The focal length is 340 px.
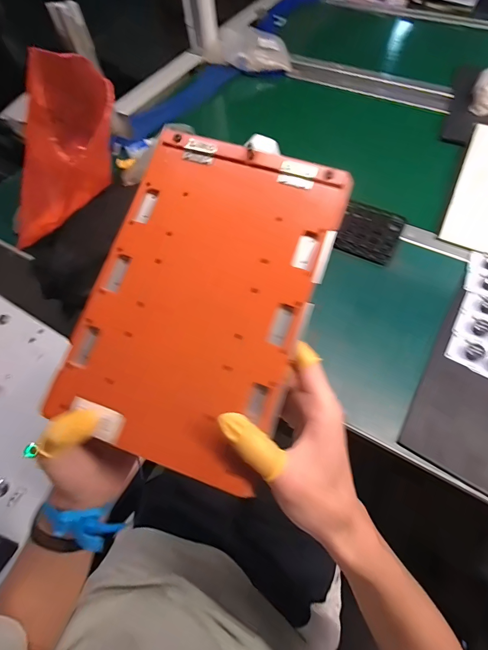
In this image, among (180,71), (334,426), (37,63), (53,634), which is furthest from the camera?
(180,71)

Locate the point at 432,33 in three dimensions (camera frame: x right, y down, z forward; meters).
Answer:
(0.637, -0.986, 1.050)

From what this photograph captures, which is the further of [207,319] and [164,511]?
[164,511]

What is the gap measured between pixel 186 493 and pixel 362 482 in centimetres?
36.6

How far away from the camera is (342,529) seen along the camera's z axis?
0.798 ft

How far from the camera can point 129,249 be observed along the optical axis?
274mm

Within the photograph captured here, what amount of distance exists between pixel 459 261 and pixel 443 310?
11.3 cm

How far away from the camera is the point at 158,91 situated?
35.90 inches

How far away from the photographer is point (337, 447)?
0.244m

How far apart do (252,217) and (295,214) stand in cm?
3.4

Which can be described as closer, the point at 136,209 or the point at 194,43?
the point at 136,209

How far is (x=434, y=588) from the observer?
2.522 ft

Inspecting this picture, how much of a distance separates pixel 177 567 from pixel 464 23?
1635 mm

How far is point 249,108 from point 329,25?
19.80 inches

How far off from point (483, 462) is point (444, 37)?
135.2 cm

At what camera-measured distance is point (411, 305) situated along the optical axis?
522 mm

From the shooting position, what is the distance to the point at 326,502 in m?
0.236

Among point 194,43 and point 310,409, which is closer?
point 310,409

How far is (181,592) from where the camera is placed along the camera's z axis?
460 mm

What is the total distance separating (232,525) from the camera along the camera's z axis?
0.560m

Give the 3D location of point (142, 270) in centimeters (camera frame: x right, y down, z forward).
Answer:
(-7.9, -4.3, 27.0)

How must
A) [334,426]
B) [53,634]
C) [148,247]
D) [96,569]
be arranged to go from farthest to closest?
1. [96,569]
2. [53,634]
3. [148,247]
4. [334,426]

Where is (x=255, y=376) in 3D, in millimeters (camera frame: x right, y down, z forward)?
(9, 36, 247)
